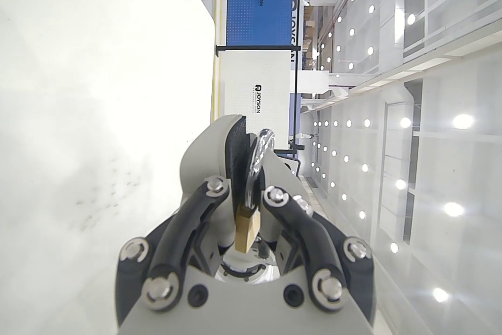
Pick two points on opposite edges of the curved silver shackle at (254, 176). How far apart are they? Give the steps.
True size ≈ 5.3 cm
Edge pixels: (245, 207), (269, 129)
Size in pixels = sqrt((269 - 245)^2 + (207 - 129)^2) = 82 px
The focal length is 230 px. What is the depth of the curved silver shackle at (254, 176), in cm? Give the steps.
Depth = focal length * true size / size in pixels = 230 * 5.3 / 82 = 14.9 cm
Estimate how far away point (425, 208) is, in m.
4.336
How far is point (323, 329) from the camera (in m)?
0.065
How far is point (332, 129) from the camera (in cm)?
816.6
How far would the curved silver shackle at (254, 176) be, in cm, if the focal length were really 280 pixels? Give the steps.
Depth = focal length * true size / size in pixels = 280 * 5.3 / 82 = 18.1 cm
